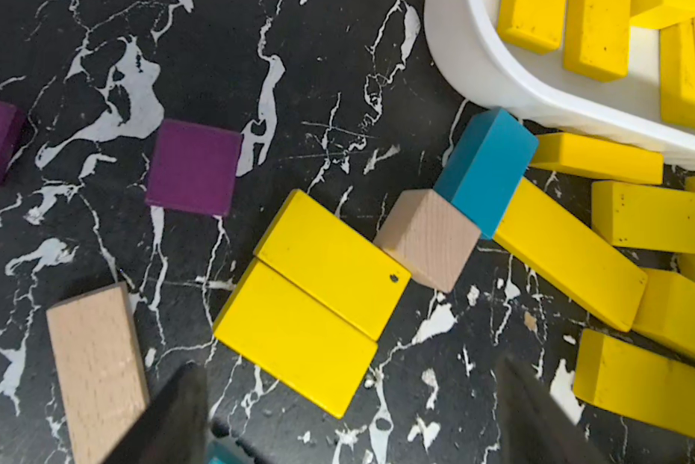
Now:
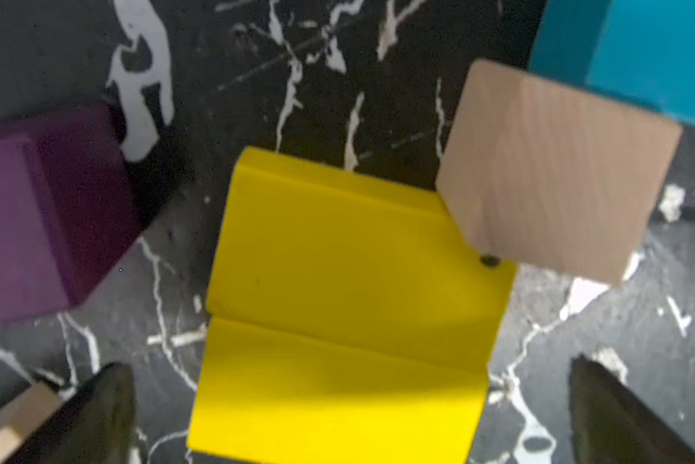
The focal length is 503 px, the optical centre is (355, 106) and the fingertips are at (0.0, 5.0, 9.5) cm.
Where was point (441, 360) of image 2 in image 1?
[358, 328]
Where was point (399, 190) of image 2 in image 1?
[359, 234]
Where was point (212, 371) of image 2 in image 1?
[246, 293]
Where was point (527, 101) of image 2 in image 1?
[430, 199]
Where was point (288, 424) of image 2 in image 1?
[272, 339]
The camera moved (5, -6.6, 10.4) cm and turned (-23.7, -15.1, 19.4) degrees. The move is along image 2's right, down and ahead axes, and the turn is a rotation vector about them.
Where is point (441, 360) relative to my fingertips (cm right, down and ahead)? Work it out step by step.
In image 1: (358, 328)
Lens distortion: small
Without the rotation = (358, 328) rotated by (23.7, 15.1, -19.4) degrees = (525, 80)
Parallax in y = 80 - 360 = -280 px
Pixels from centre = 80 - 106 = -26 px
Depth = (focal length * move down - pixels from centre * move ahead) / parallax = (503 * (-6.6) - (-26) * 10.4) / (-280) = (-3319.8 - (-270.4)) / (-280) = -3049.4 / (-280) = 10.9 cm
Right of the camera ≈ 1.9 cm
Down from the camera ≈ 5.2 cm
From the fingertips = (right, down, depth) - fingertips = (1.9, 5.2, 10.9) - (0.0, 5.0, 9.5) = (1.9, 0.2, 1.4) cm
Between the fingers? maybe
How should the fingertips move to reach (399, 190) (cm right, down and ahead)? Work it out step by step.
In image 1: (359, 234)
Lens distortion: small
Without the rotation = (359, 234) rotated by (23.7, 15.1, -19.4) degrees = (501, -6)
Parallax in y = -6 - 190 = -196 px
Pixels from centre = -6 - 106 = -112 px
Depth = (focal length * move down - pixels from centre * move ahead) / parallax = (503 * (-6.6) - (-112) * 10.4) / (-196) = (-3319.8 - (-1164.8)) / (-196) = -2155 / (-196) = 11.0 cm
Right of the camera ≈ 0.9 cm
Down from the camera ≈ 1.7 cm
From the fingertips = (right, down, depth) - fingertips = (0.9, 1.7, 11.0) - (0.0, 5.0, 9.5) = (0.9, -3.3, 1.5) cm
Between the fingers? no
